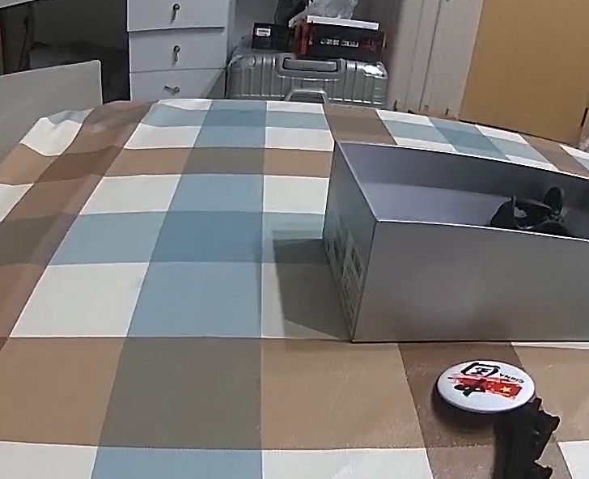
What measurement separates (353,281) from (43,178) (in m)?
0.291

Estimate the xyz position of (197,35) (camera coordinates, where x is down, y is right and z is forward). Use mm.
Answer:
(-716, -326, 1589)

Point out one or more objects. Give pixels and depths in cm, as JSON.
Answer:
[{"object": "grey open box", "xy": [494, 256], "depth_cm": 20.7}, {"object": "printed round badge", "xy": [482, 386], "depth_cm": 19.1}]

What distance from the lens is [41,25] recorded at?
1827 millimetres

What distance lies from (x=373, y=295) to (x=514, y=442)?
0.282ft

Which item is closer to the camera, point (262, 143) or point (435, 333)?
point (435, 333)

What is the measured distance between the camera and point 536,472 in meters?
0.156

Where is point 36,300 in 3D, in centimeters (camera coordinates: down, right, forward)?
(2.5, -13.8, 24.1)

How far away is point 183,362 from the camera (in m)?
0.208

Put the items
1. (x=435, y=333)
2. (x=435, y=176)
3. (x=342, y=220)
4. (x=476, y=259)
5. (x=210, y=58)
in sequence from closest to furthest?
(x=476, y=259) < (x=435, y=333) < (x=342, y=220) < (x=435, y=176) < (x=210, y=58)

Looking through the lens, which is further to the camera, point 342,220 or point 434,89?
point 434,89

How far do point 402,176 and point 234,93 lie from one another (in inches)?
50.16

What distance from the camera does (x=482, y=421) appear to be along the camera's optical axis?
0.190 m

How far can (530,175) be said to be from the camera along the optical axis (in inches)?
11.60

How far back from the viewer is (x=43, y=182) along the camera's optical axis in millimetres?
372

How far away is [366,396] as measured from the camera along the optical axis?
198 mm

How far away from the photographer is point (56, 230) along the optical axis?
0.998 ft

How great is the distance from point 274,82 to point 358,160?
1.250 m
